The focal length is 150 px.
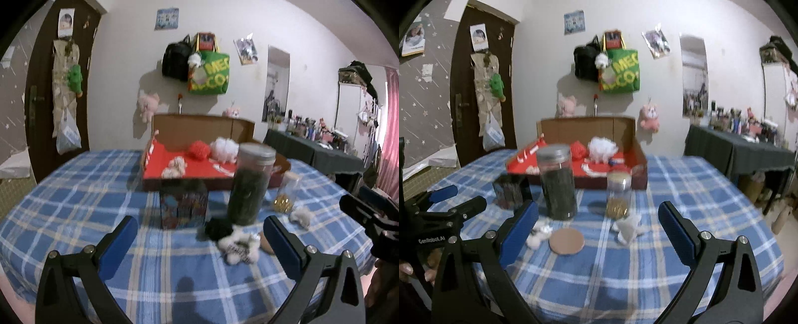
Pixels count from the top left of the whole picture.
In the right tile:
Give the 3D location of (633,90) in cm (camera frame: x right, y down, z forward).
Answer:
(29.1, -55.2, 112.5)

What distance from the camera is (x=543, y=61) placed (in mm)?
1264

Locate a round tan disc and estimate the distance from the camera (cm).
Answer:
[566, 241], 20.6 cm

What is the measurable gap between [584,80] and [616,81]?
14.14 inches

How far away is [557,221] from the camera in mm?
254

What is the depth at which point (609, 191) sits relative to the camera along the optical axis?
252 mm

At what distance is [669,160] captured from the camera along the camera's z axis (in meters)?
0.52

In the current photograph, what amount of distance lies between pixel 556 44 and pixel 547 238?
5.344ft

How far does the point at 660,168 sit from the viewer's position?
1.486 feet

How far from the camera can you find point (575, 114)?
4.667ft

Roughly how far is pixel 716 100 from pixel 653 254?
1.65 m

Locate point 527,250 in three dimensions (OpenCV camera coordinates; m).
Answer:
(-0.107, 0.140, 0.189)

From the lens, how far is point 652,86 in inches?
48.13

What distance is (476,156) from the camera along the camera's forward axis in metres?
1.02

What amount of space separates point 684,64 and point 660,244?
5.022ft

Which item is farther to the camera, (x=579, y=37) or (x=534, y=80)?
(x=534, y=80)

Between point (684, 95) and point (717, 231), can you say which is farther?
point (684, 95)

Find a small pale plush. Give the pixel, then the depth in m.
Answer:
[629, 228], 0.219 m

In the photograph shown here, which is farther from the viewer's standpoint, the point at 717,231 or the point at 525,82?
the point at 525,82
